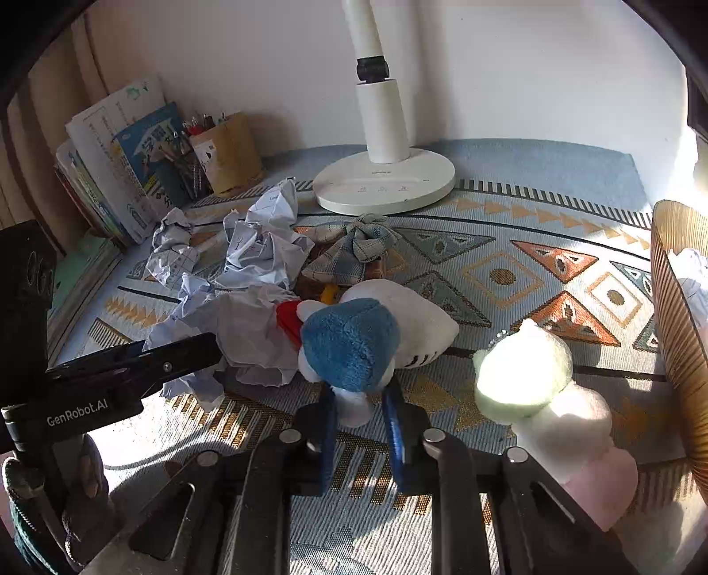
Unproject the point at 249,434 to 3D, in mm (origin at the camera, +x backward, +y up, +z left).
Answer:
(-135, -68, 61)

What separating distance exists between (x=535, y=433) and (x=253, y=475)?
107mm

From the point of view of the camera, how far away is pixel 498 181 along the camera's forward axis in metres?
0.247

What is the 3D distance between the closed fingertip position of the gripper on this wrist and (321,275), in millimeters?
69

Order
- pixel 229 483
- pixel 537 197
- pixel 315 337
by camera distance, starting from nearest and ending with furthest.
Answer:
pixel 229 483 < pixel 315 337 < pixel 537 197

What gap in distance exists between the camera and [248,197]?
342 mm

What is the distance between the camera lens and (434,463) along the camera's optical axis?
0.071 m

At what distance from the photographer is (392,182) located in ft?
0.801

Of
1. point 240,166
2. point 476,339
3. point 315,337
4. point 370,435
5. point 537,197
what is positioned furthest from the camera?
point 240,166

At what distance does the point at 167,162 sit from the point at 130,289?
0.859 feet

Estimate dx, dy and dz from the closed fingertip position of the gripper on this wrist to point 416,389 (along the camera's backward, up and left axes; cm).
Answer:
(-0.6, -0.3, -3.0)

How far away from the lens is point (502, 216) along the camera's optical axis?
208 mm

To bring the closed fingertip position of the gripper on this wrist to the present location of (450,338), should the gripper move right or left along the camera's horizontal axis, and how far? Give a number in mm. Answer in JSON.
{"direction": "right", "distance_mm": 45}

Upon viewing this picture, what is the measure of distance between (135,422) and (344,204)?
26.4cm

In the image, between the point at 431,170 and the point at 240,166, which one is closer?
the point at 431,170

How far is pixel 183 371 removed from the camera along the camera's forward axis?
11.5cm

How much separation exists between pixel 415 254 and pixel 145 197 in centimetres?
47.8

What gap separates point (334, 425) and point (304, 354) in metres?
0.033

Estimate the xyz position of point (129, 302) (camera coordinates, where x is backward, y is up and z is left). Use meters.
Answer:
(-0.257, 0.015, 0.288)

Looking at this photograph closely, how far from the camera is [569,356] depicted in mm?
97

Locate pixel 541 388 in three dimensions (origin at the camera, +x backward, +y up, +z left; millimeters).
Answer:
(-95, -32, -80)

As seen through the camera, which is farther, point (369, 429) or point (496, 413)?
point (369, 429)

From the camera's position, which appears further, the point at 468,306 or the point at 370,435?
the point at 468,306

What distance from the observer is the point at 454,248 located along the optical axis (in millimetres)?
194

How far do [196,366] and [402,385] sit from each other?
0.109 meters

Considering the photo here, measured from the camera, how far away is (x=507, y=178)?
248mm

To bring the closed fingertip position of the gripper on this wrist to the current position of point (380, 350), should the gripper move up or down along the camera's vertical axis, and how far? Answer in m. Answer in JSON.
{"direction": "up", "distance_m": 0.023}
